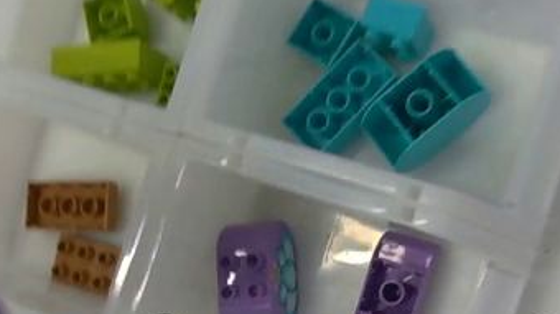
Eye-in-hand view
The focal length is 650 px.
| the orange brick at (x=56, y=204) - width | 1.2 inches |
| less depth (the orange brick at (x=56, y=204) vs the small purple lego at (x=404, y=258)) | The small purple lego |
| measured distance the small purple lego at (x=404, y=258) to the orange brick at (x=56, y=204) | 9.2 inches |
